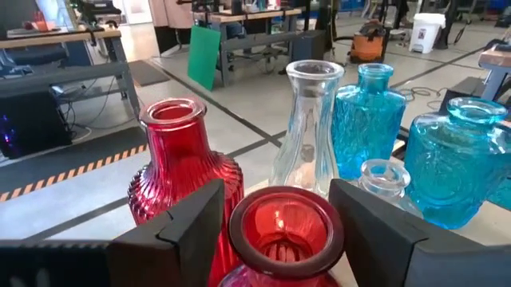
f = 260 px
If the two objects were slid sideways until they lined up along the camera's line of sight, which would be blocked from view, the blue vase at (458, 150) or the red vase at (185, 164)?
the blue vase
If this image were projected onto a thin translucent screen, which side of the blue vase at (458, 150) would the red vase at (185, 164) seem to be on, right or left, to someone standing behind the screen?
right
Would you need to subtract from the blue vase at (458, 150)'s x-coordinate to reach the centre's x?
yes
